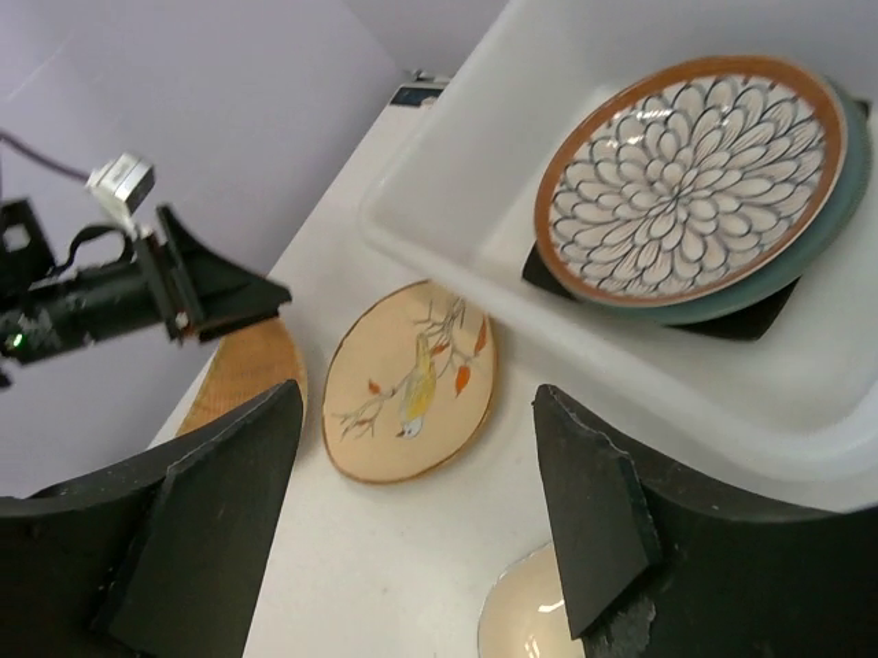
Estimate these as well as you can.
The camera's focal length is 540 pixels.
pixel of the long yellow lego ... Not in the image.
depth to the blue-green round plate at (849, 195) ... 0.316m.
